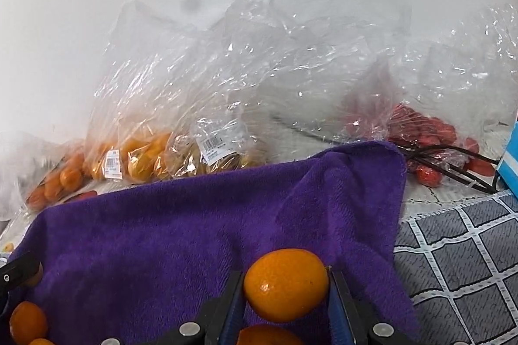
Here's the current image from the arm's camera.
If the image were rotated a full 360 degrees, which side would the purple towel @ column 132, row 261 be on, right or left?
left
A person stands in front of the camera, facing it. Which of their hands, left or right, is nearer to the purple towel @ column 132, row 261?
right
